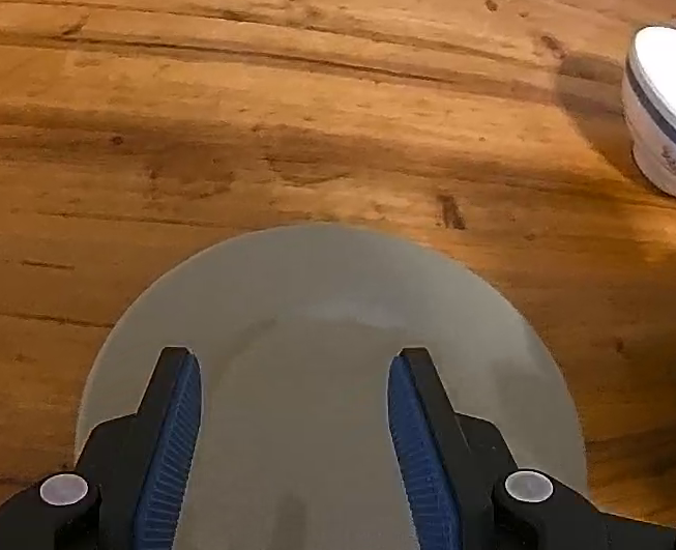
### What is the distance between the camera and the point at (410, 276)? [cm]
21.0 centimeters

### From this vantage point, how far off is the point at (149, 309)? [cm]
18.0 centimeters

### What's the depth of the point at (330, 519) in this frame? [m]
0.172 meters

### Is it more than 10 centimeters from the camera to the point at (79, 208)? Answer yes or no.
yes

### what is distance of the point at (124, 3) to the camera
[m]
0.307 meters

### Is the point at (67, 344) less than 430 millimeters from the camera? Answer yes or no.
yes

